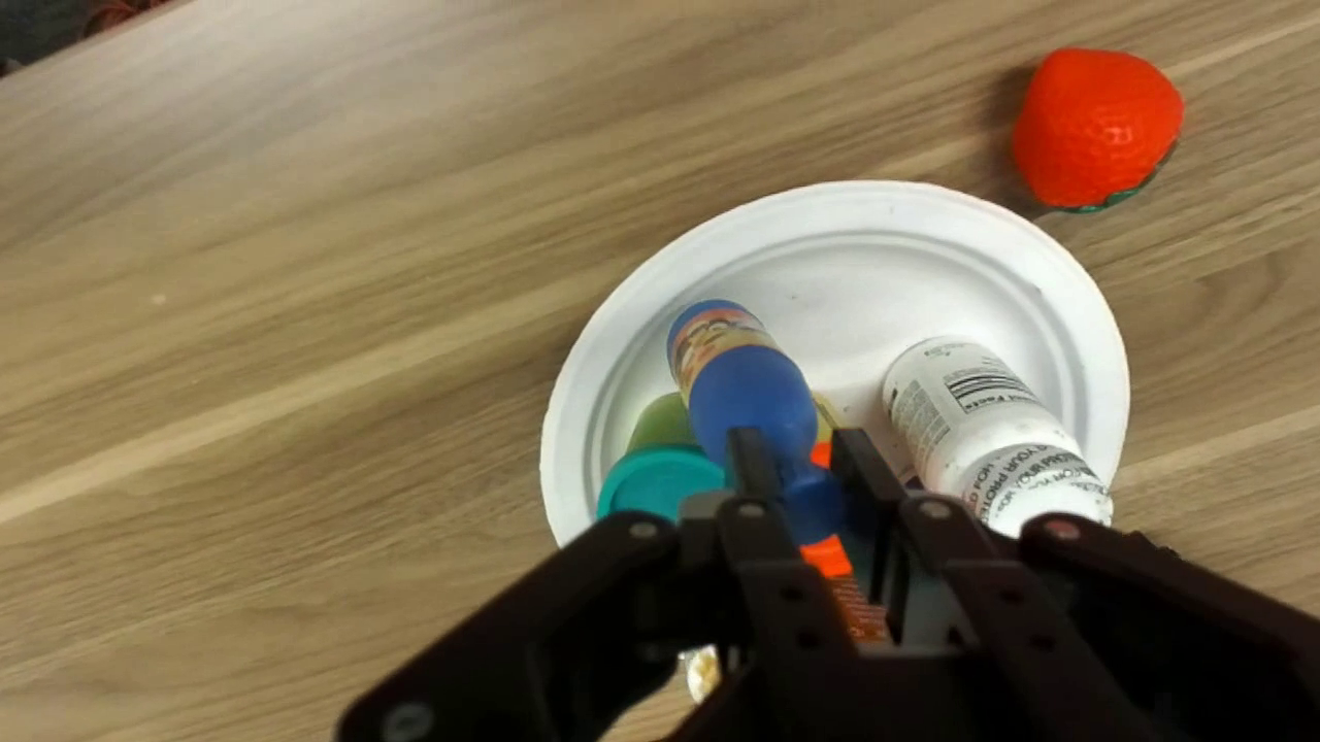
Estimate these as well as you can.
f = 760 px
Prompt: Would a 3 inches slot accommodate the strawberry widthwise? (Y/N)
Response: Y

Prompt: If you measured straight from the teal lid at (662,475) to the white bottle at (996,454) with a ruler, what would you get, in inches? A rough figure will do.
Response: Between the teal lid at (662,475) and the white bottle at (996,454), the distance is 4 inches.

